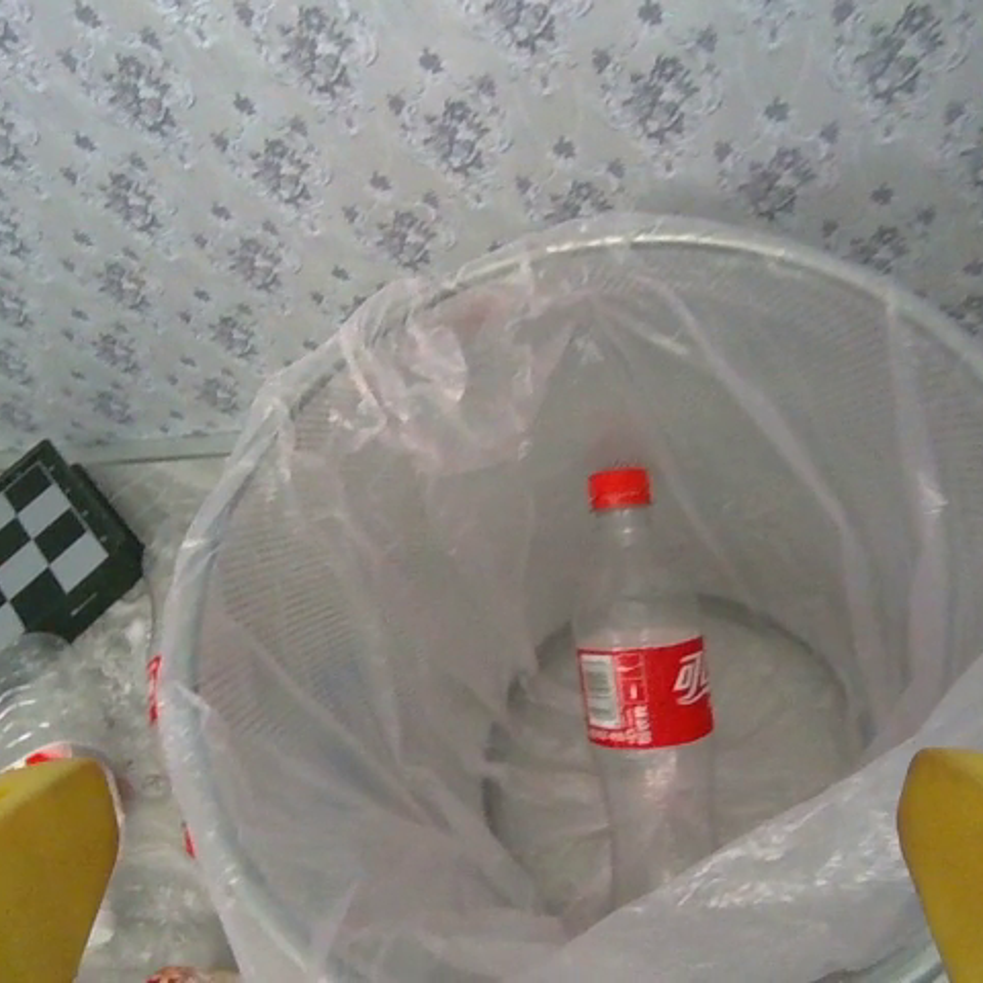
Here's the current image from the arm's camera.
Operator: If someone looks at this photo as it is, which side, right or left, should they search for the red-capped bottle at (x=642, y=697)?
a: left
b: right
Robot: b
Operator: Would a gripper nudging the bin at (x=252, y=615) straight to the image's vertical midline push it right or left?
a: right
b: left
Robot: a
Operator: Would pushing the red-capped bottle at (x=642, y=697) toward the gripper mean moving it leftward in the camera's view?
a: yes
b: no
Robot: a
